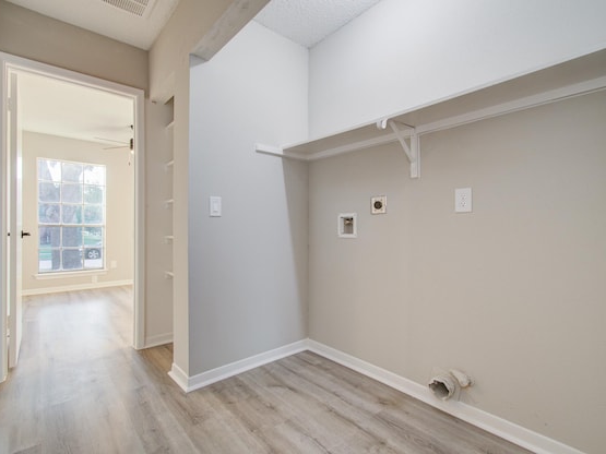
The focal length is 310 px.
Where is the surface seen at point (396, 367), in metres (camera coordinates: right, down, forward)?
(0.60, 0.89, 1.99)

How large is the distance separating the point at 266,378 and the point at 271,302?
1.72ft

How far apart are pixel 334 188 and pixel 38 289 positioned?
510cm

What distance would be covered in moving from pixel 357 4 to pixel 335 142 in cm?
102

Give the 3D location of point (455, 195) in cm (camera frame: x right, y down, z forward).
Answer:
(83, -17, 172)

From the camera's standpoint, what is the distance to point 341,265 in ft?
7.80

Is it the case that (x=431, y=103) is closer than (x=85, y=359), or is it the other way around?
(x=431, y=103)

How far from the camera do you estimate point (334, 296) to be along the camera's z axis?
7.96ft

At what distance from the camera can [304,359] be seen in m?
2.39

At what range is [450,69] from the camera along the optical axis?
72.4 inches

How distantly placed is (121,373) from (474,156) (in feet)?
8.58

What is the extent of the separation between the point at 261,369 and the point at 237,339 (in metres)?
0.28

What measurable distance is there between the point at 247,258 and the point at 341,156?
1038mm

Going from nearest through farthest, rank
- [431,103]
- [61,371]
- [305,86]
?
1. [431,103]
2. [61,371]
3. [305,86]

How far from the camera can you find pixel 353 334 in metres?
2.28

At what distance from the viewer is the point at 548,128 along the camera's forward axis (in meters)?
1.43

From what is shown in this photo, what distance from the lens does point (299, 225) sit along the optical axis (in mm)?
2579

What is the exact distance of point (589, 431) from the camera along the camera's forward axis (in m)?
1.33

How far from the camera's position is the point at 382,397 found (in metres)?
1.85

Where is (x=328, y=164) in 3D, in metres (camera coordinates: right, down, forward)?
(0.20, -0.50, 2.46)

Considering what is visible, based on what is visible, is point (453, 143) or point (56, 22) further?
point (56, 22)

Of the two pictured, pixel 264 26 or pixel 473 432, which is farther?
pixel 264 26

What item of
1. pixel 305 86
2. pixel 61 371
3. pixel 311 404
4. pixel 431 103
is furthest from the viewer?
pixel 305 86
